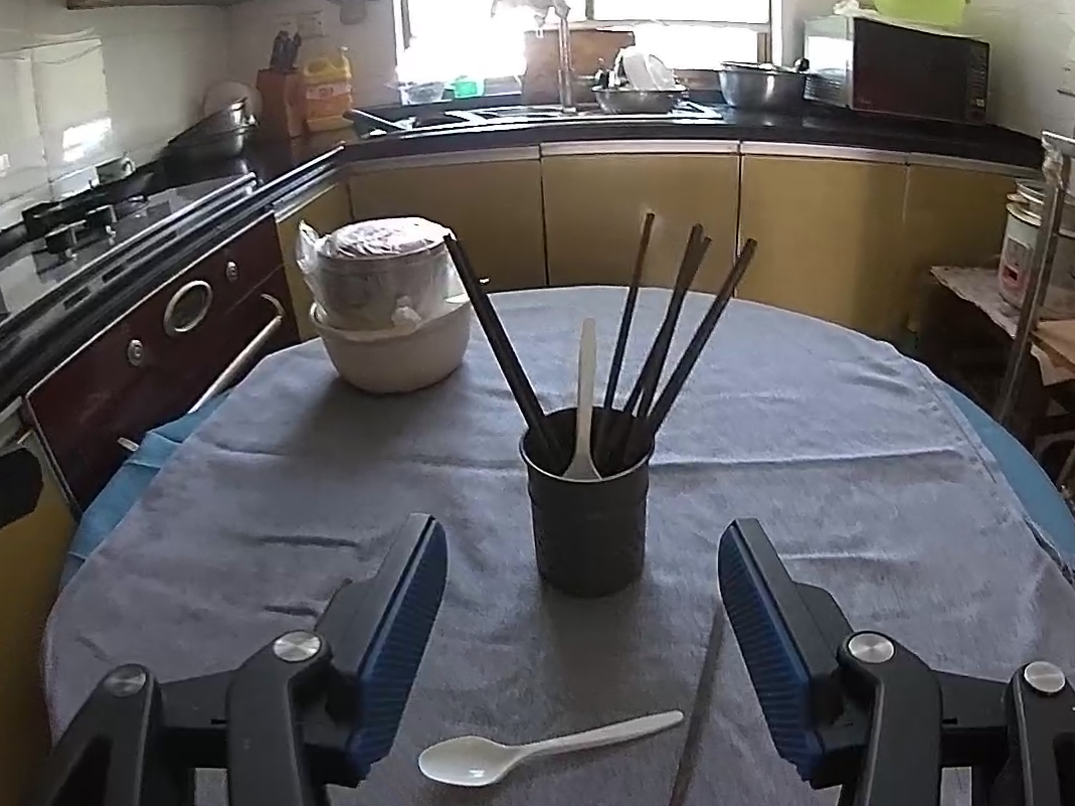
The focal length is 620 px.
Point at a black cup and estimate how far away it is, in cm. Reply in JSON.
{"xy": [585, 524], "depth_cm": 35.9}
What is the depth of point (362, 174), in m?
1.237
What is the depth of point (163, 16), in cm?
117.6
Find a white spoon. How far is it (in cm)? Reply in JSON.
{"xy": [468, 761], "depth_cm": 27.4}
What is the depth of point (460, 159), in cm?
123.4
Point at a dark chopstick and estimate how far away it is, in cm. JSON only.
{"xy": [518, 383], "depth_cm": 38.4}
